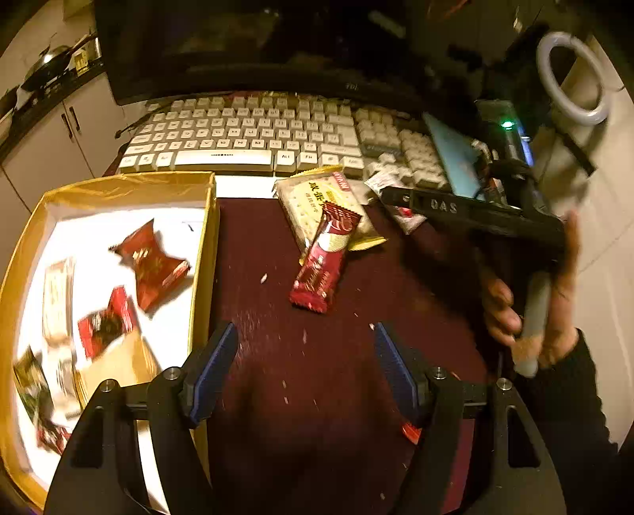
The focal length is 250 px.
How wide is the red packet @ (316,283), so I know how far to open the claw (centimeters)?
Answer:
About 2.7 cm
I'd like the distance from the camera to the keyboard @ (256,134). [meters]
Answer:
About 0.243 m
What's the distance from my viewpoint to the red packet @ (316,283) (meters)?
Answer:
About 0.177 m
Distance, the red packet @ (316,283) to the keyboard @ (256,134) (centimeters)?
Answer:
About 18.0 cm
